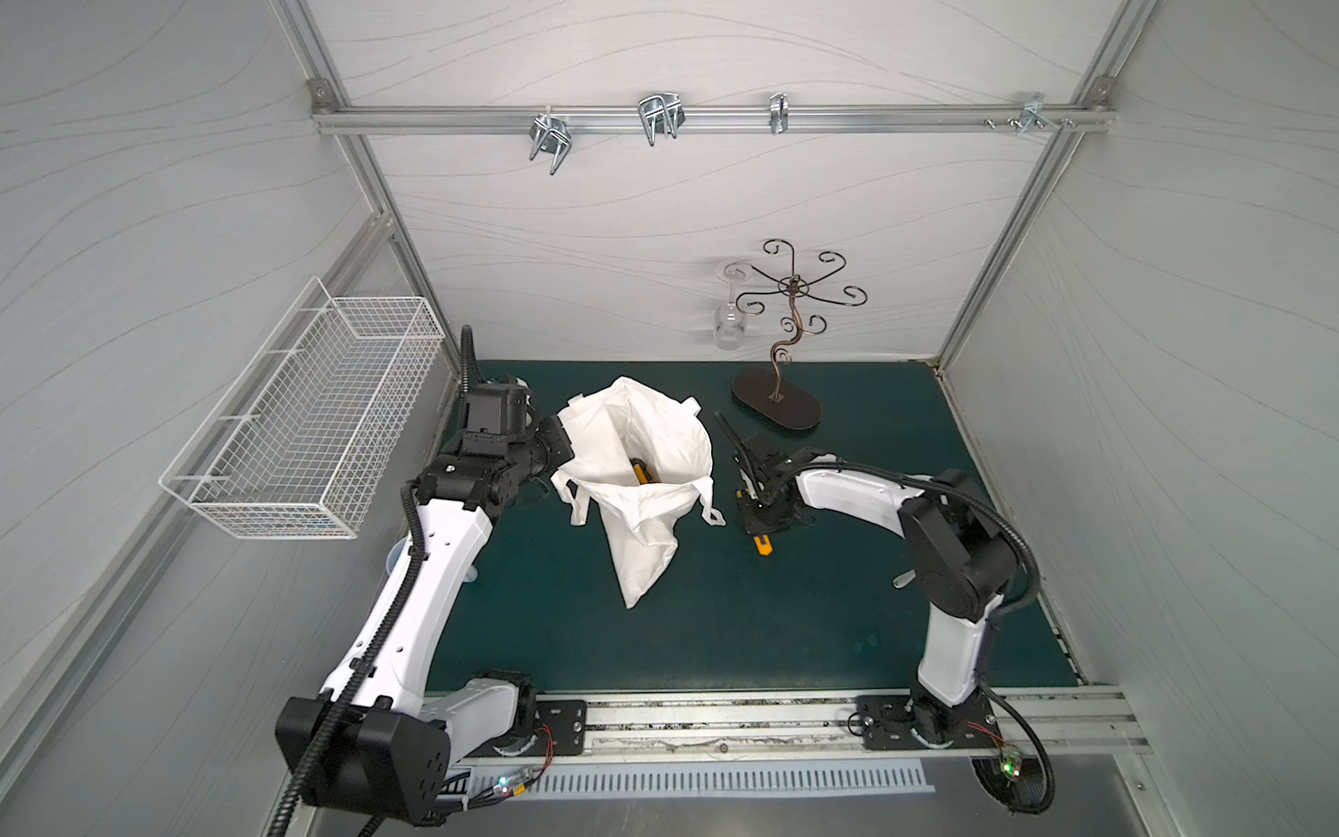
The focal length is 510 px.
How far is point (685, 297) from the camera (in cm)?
111.0
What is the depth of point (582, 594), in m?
0.864
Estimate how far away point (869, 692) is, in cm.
77.6
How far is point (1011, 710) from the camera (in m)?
0.715
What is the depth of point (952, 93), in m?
0.821
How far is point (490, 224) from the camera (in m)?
0.999
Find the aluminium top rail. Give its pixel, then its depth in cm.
(1015, 117), 80.4 cm
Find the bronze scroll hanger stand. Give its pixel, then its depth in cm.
(758, 391), 116.2 cm
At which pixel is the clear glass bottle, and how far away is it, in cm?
(730, 323), 101.6 cm
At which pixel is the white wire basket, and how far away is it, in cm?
(302, 445), 69.5 cm
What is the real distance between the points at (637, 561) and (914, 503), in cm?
49.0
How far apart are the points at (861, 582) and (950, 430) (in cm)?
46.0
